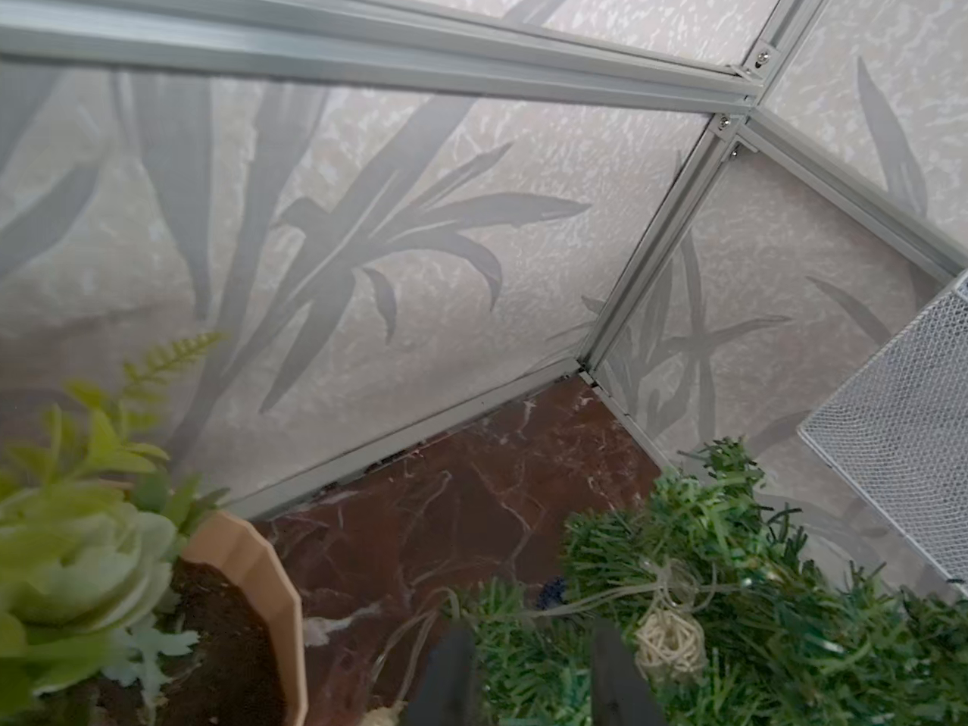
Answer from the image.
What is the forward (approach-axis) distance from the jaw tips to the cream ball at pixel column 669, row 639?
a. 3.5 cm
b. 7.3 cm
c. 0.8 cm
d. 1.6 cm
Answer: b.
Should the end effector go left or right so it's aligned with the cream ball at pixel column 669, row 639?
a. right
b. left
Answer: a.
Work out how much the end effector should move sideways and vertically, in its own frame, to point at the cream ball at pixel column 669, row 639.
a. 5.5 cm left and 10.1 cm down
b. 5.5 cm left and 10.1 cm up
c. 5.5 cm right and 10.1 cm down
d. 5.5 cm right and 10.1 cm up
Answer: c.
